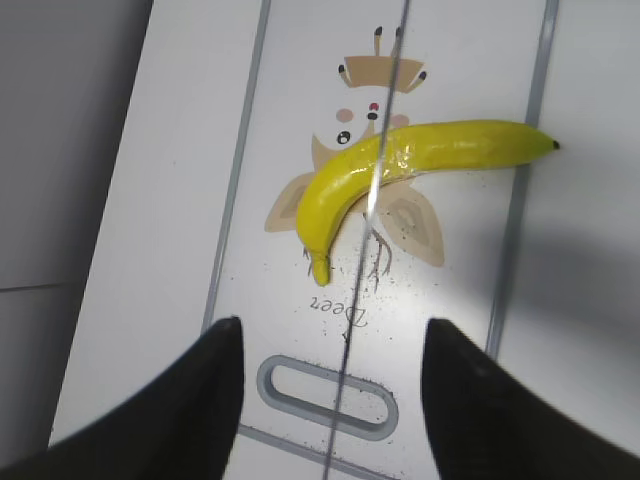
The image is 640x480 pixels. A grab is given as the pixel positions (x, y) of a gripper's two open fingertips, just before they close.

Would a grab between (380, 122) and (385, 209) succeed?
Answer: Yes

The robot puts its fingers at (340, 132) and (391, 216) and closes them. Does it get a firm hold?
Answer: Yes

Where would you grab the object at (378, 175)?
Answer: [[373, 127], [414, 197]]

